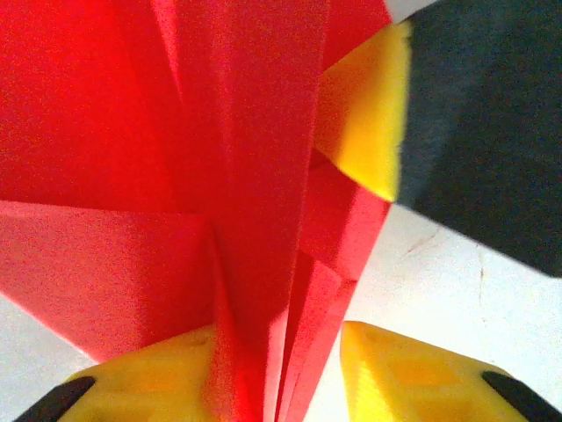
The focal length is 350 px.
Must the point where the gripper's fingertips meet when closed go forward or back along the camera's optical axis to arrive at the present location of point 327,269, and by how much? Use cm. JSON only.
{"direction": "forward", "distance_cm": 2.0}

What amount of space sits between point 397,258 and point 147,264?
88mm

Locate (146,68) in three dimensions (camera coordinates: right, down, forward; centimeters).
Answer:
(-3.5, -3.7, 8.8)

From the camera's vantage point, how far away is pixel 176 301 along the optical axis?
0.094 metres

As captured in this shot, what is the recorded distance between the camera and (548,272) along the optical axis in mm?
61

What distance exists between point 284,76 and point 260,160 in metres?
0.020

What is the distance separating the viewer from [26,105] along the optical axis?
3.13 inches

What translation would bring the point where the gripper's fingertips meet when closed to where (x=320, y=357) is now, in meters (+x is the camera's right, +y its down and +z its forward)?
(0.012, 0.017, 0.027)

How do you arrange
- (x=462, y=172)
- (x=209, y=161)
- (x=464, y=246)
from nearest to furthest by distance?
(x=462, y=172), (x=209, y=161), (x=464, y=246)

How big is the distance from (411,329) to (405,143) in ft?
0.323

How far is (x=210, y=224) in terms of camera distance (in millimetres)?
94

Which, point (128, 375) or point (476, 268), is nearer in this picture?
point (128, 375)

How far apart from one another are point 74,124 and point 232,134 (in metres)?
0.040

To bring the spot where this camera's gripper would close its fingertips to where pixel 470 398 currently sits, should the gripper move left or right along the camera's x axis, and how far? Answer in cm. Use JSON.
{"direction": "right", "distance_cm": 3.0}

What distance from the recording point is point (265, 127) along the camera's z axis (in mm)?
79

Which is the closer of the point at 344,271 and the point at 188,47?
the point at 188,47

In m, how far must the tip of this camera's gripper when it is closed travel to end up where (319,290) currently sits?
0.024

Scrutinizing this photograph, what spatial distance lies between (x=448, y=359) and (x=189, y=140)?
7.8 centimetres

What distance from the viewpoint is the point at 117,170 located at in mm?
91

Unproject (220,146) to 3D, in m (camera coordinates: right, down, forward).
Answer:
(-0.015, -0.016, 0.086)

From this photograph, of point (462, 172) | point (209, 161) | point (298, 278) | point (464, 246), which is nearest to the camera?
point (462, 172)

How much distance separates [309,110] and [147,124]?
0.150 ft

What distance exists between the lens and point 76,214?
80 mm

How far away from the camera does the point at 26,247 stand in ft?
0.253

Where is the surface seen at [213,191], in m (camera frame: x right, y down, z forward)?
(-0.018, -0.005, 0.091)

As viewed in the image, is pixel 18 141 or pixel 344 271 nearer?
pixel 18 141

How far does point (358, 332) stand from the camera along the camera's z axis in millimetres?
81
